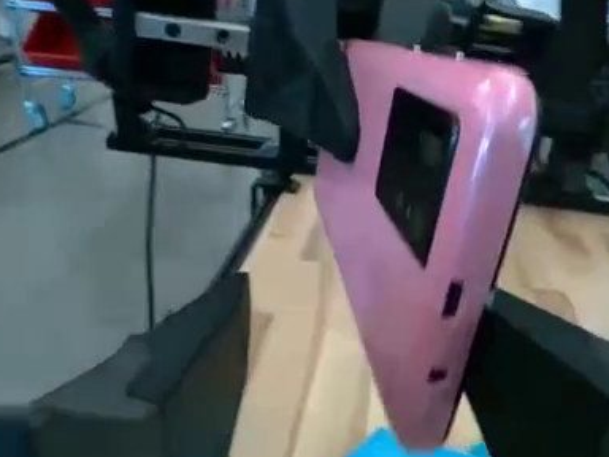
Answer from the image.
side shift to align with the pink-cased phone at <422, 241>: Right 1 cm.
